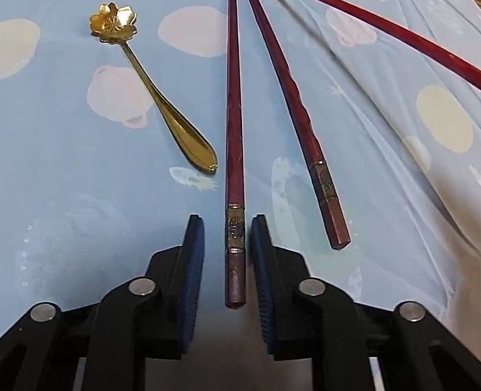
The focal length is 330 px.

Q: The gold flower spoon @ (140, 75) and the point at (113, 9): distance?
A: 47 millimetres
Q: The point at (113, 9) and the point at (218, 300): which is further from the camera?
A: The point at (113, 9)
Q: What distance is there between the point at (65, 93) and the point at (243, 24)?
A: 114 millimetres
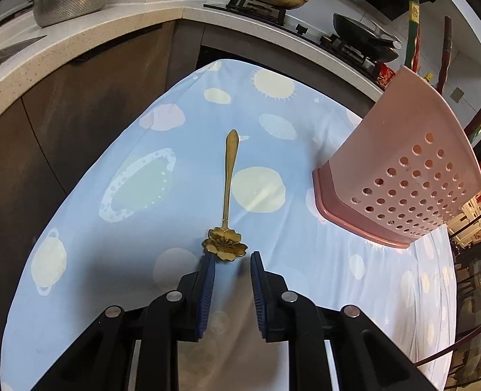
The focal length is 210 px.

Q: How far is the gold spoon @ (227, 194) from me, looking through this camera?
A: 154 millimetres
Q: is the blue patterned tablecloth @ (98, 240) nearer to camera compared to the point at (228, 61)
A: Yep
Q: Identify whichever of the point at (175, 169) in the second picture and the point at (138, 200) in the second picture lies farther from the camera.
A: The point at (175, 169) in the second picture
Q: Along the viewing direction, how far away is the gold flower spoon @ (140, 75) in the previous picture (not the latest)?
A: 153 millimetres
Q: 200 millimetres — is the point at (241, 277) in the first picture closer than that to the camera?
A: Yep
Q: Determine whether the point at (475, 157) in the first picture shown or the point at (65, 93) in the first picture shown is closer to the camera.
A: The point at (65, 93) in the first picture shown
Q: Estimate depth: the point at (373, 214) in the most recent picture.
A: 162 millimetres
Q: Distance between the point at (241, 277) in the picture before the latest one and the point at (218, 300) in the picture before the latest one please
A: 12 millimetres
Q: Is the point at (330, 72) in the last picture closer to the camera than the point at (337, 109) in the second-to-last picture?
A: Nope
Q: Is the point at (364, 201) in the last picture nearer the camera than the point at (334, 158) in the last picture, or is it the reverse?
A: The point at (364, 201) in the last picture
